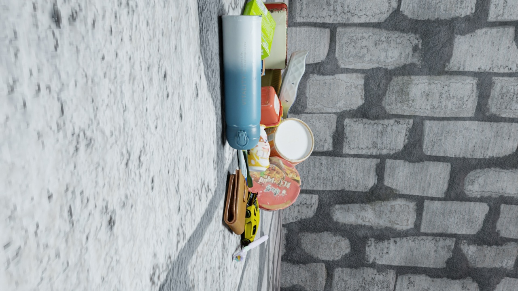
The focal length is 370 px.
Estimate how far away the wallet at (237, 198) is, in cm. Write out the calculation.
Edges: (240, 169), (233, 232)
Physical size ≈ 12.4 cm
Size in the image = √((240 − 233)² + (232 − 169)²) = 63 px
Depth = focal length × physical size ÷ size in the image = 370 × 12.4 ÷ 63 = 72.8 cm
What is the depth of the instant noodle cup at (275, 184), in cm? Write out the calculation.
Edges: (275, 156), (275, 210)
Physical size ≈ 14.2 cm
Size in the image = 210 − 156 = 54 px
Depth = focal length × physical size ÷ size in the image = 370 × 14.2 ÷ 54 = 97.3 cm
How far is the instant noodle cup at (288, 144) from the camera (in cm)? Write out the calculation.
Edges: (294, 117), (294, 165)
Physical size ≈ 13.2 cm
Size in the image = 165 − 117 = 48 px
Depth = focal length × physical size ÷ size in the image = 370 × 13.2 ÷ 48 = 101.8 cm
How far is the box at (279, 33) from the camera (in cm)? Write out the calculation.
Edges: (276, 2), (276, 69)
Physical size ≈ 17.7 cm
Size in the image = 69 − 2 = 67 px
Depth = focal length × physical size ÷ size in the image = 370 × 17.7 ÷ 67 = 97.7 cm
